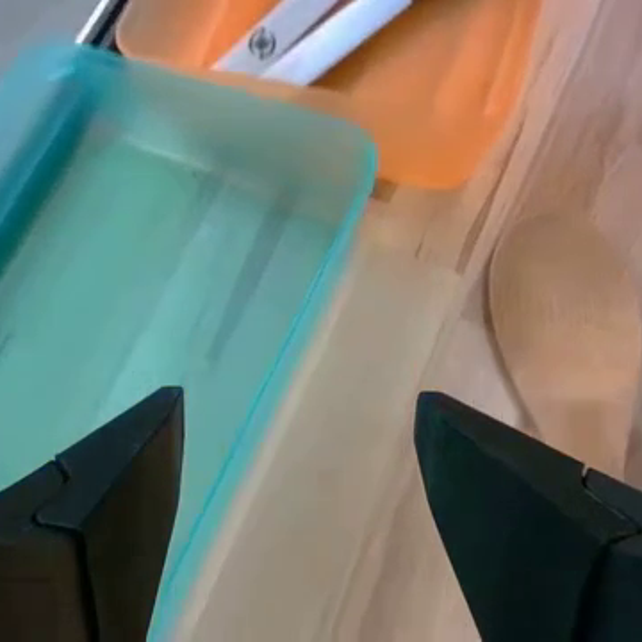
To shove the teal bin at pixel <109, 268> toward the middle of the image, which side of it do you press on, left or right? Answer: Left.
Pushed sideways the long way to the frame's border, which border does the orange bin at pixel <427, 86> hit, left or right? Answer: Left.
